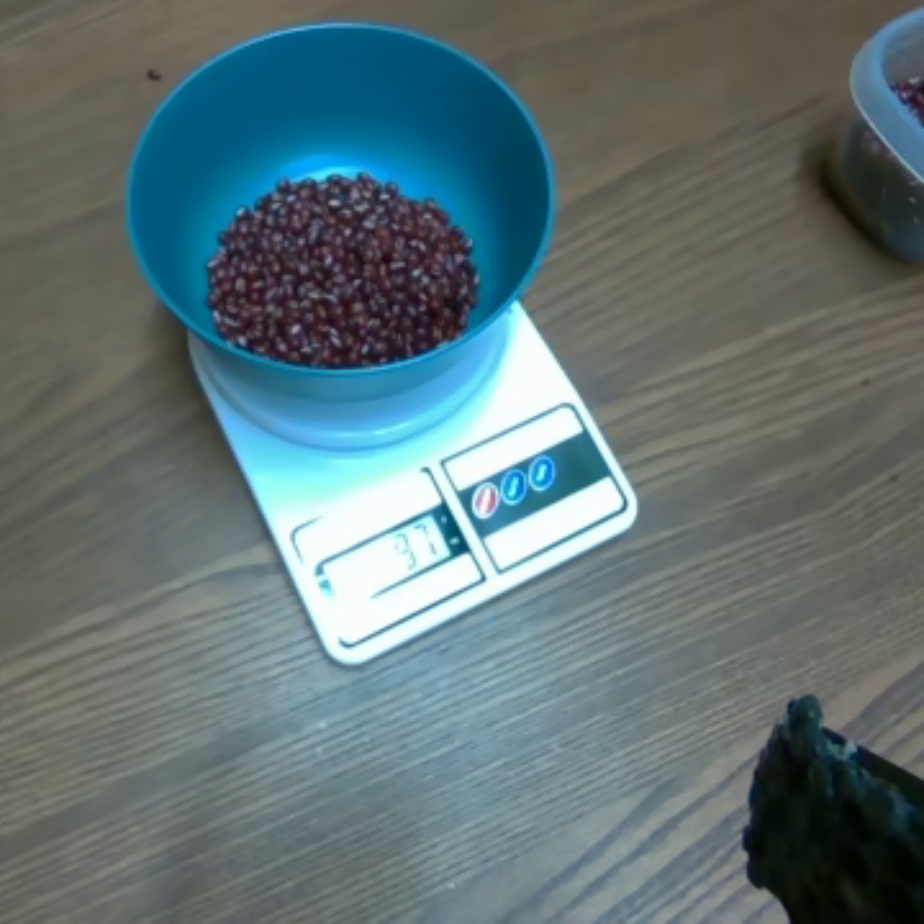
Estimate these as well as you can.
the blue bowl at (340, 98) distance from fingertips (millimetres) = 346
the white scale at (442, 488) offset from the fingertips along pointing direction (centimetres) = 25.3
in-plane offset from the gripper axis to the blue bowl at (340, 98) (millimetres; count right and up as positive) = -16, 55
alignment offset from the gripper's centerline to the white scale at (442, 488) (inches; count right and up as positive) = 1.2, -3.9
